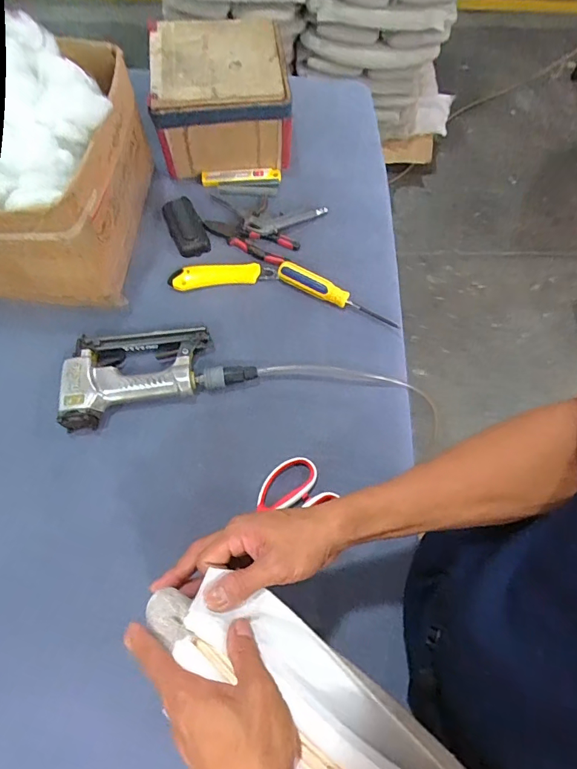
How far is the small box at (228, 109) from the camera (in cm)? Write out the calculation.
Opposite edges: (222, 19), (221, 173)
Real size across the line of sight ~ 26.1 cm
Apparent size = sqrt((222 - 221)**2 + (173 - 19)**2) = 154 px
Focal length ~ 460 px
Depth = focal length * real size / apparent size = 460 * 26.1 / 154 = 78.0 cm
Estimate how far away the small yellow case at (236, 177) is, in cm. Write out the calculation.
Opposite edges: (200, 179), (281, 176)
Real size across the line of sight ~ 13.8 cm
Apparent size = sqrt((281 - 200)**2 + (179 - 176)**2) = 81 px
Depth = focal length * real size / apparent size = 460 * 13.8 / 81 = 78.4 cm
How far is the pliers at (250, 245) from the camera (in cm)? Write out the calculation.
Opposite edges: (203, 227), (298, 247)
Real size across the line of sight ~ 15.5 cm
Apparent size = sqrt((298 - 203)**2 + (247 - 227)**2) = 97 px
Depth = focal length * real size / apparent size = 460 * 15.5 / 97 = 73.5 cm
